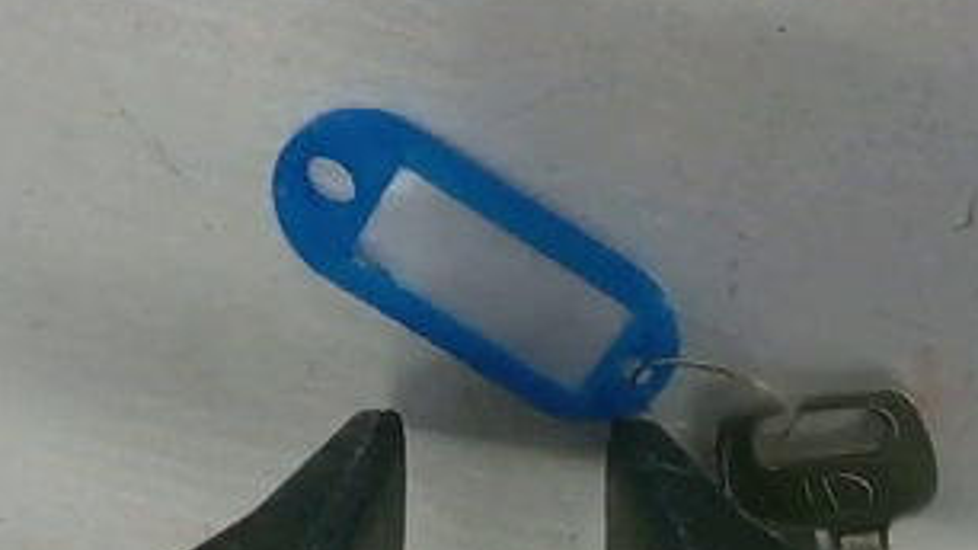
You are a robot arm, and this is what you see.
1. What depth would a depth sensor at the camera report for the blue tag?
5.5in.
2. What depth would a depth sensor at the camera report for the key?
5.8in.
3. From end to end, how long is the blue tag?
2.0in.
